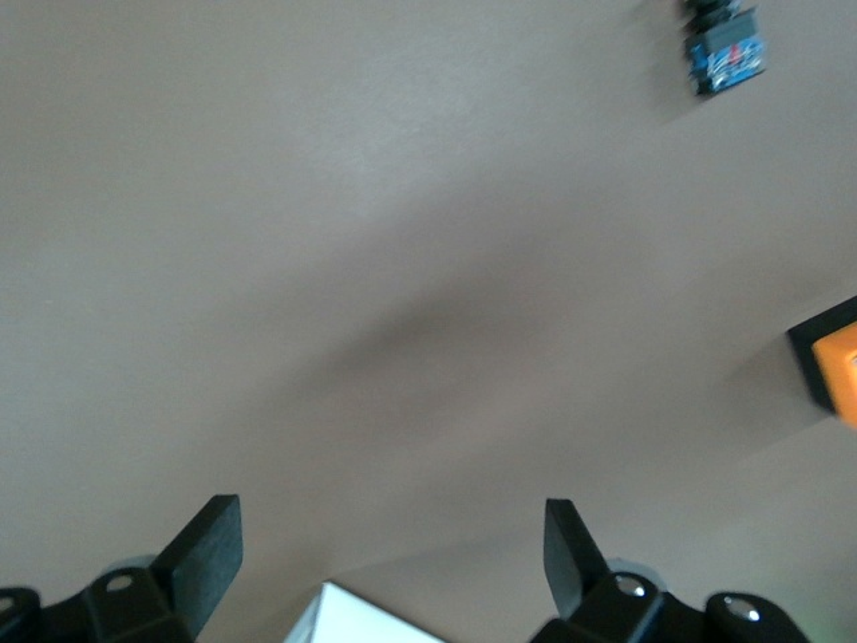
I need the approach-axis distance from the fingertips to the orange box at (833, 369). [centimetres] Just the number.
22.0
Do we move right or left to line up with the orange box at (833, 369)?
right
